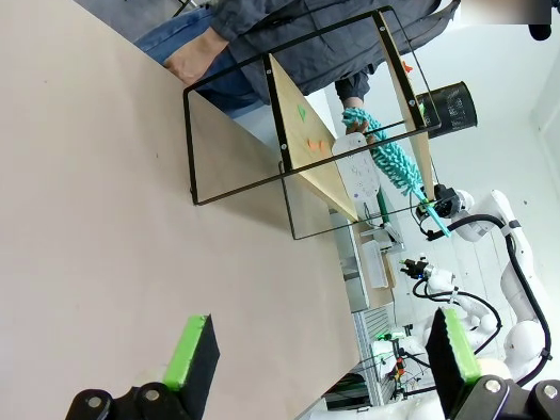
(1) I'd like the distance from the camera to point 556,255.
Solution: Estimated at 2.948 meters.
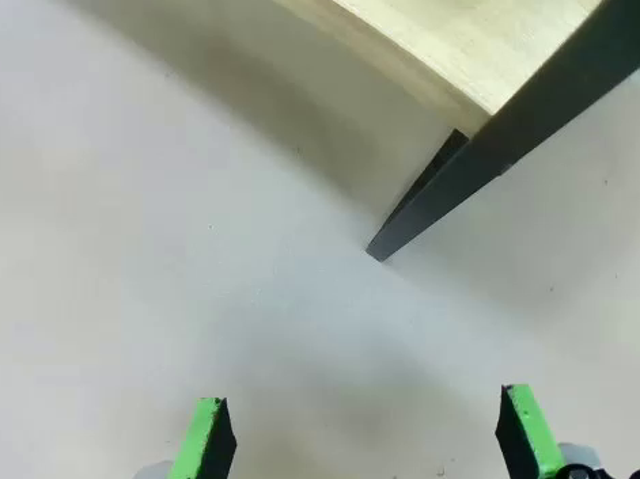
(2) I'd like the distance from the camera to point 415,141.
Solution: Estimated at 0.272 meters.
